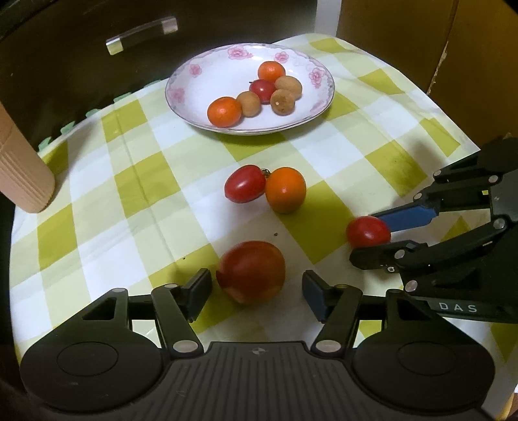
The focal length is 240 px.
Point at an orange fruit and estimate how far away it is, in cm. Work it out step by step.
Position in the image: (286, 189)
Edges: (285, 167), (285, 214)
Size in the image = 214 - 167 = 47 px
Actual size ≈ 3.5 cm
Distance = focal length × actual size / size in the image = 240 × 3.5 / 47 = 17.9 cm
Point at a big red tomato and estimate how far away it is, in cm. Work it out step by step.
Position in the image: (251, 271)
Edges: (217, 272), (285, 272)
Size in the image = 285 - 217 = 68 px
Actual size ≈ 4.0 cm
Distance = focal length × actual size / size in the image = 240 × 4.0 / 68 = 14.1 cm
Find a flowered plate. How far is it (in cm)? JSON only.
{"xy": [181, 96], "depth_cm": 22.9}
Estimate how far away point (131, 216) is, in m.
0.189
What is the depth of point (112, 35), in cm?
18.9
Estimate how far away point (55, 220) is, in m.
0.183
